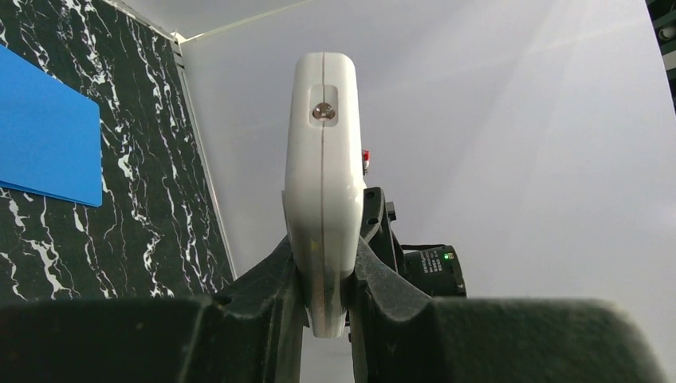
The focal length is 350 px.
Prompt: I'd like the distance from the camera to the surface at (559, 323). Measure in cm. Roughly is fine.
Response: about 3 centimetres

Prompt: Estimate the distance that separates the surface at (559, 323) and the surface at (357, 284). Measure in cm. Roughly is fine.
Response: about 7 centimetres

Prompt: When you look at this picture and think about how far things are from the camera, which would you say is nearer, the surface at (359, 96) or the surface at (312, 254)?
Response: the surface at (312, 254)

Prompt: Please report the distance between the lens and the surface at (316, 361). Measure in cm. Roughly is fine.
Response: about 84 centimetres

